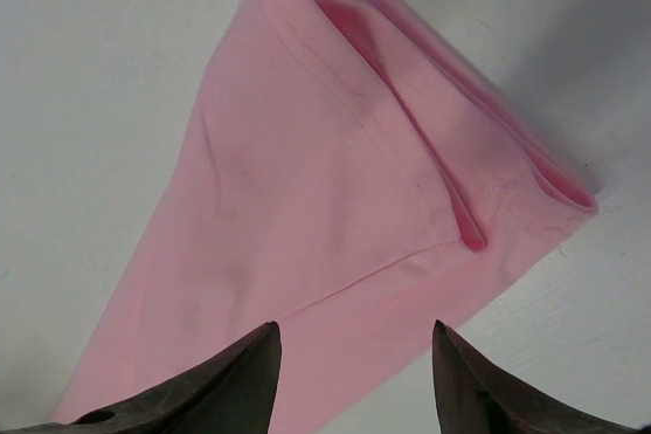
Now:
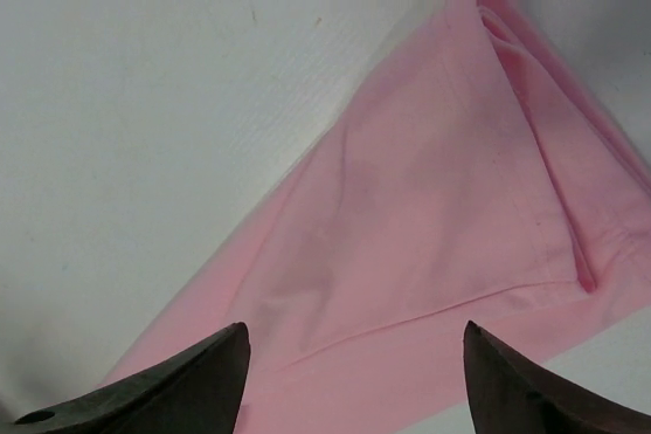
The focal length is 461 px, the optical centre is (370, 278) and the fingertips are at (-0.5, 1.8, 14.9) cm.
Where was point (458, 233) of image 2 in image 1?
[346, 204]
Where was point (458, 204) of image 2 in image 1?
[338, 174]
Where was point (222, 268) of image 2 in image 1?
[138, 267]
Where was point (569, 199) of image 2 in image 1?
[443, 154]
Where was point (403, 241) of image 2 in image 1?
[297, 219]
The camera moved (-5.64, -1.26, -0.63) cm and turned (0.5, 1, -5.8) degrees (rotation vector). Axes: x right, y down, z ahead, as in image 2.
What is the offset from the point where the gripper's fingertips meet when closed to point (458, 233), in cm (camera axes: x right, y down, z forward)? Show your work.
Match in image 1: (346, 204)
Lens distortion: small
Without the rotation = (346, 204) rotated by (-0.5, -1, 5.8) degrees = (345, 206)
Parallax in x = 345 - 458 = -113 px
Pixels from centre = 345 - 370 = -25 px
Depth = (focal length × move right - pixels from centre × move ahead) / parallax = (461 × (-5.64) - (-25) × (-0.63)) / (-113) = (-2600.04 - 15.75) / (-113) = -2615.79 / (-113) = 23.1 cm
Right of the camera = (x - centre x) × depth / focal length = (458 - 370) × 23.1 / 461 = 4.4 cm
Down from the camera = (y - centre y) × depth / focal length = (233 - 278) × 23.1 / 461 = -2.3 cm
Offset = (right, down, depth) - fingertips = (4.4, -2.3, 23.1) - (-0.5, 1.8, 14.9) = (4.9, -4.1, 8.2) cm
Between the fingers? no
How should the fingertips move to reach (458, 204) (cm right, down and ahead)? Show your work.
Match in image 1: (338, 174)
Lens distortion: small
Without the rotation = (338, 174) rotated by (-0.5, -1, 5.8) degrees = (340, 175)
Parallax in x = 340 - 458 = -118 px
Pixels from centre = 340 - 370 = -30 px
Depth = (focal length × move right - pixels from centre × move ahead) / parallax = (461 × (-5.64) - (-30) × (-0.63)) / (-118) = (-2600.04 - 18.9) / (-118) = -2618.94 / (-118) = 22.2 cm
Right of the camera = (x - centre x) × depth / focal length = (458 - 370) × 22.2 / 461 = 4.2 cm
Down from the camera = (y - centre y) × depth / focal length = (204 - 278) × 22.2 / 461 = -3.6 cm
Offset = (right, down, depth) - fingertips = (4.2, -3.6, 22.2) - (-0.5, 1.8, 14.9) = (4.7, -5.4, 7.3) cm
Between the fingers? no
